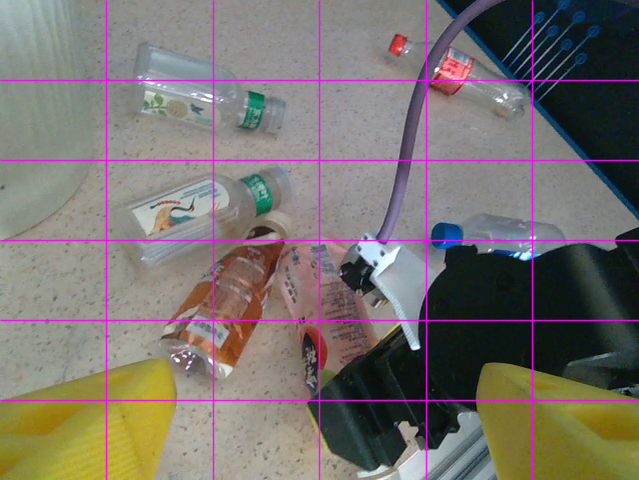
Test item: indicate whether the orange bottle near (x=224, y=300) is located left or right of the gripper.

Left.

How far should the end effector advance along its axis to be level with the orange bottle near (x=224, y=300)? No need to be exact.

0.17 metres.

